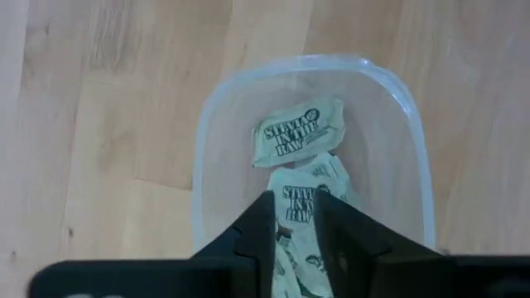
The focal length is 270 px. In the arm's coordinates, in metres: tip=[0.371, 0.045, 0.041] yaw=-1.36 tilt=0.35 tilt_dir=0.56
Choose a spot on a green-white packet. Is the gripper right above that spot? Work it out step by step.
Green-white packet: pixel (299, 132)
Going straight down, the gripper lands at: (294, 185)
Error right in the picture ≈ 0.002 m
Error up in the picture ≈ 0.029 m
Picture right, in the arm's axes = (cos(yaw), sin(yaw)) = (cos(-1.36), sin(-1.36)) = (0.209, -0.978)
Picture up, in the arm's axes = (-sin(yaw), cos(yaw)) = (0.978, 0.209)
Move = error right * picture right + error up * picture up = 0.002 * (0.209, -0.978) + 0.029 * (0.978, 0.209) = (0.029, 0.004) m
Goal = tip + move = (0.371, 0.045) + (0.029, 0.004) = (0.400, 0.049) m
Length of the move = sqrt(0.029^2 + 0.004^2) = 0.029 m
Lined up (within 0.02 m)? 0.029 >= 0.02, so no
